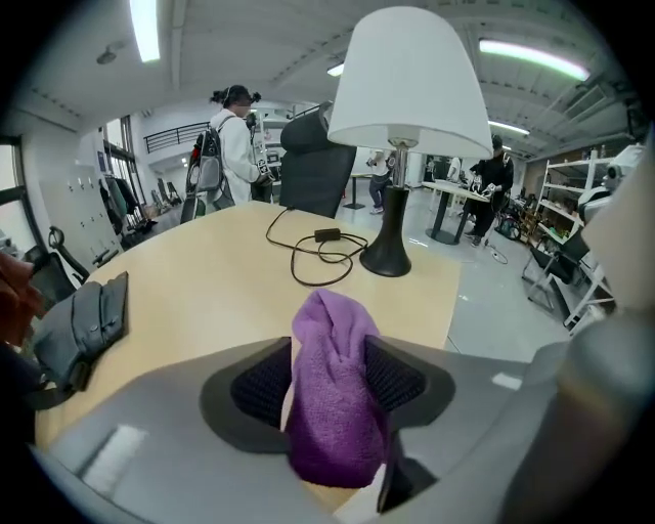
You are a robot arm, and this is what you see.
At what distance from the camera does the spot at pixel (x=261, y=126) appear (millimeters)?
2030 mm, roughly.

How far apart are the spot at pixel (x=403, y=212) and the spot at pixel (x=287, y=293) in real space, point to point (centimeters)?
~21.9 cm

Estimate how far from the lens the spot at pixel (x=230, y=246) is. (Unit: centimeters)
The camera is 37.0 cm from the spot at pixel (x=230, y=246).

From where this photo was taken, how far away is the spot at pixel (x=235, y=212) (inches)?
The depth is 26.0 in.

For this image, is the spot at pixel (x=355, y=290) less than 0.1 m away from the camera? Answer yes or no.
no

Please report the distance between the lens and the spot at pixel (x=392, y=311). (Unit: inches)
That's 7.8 in.

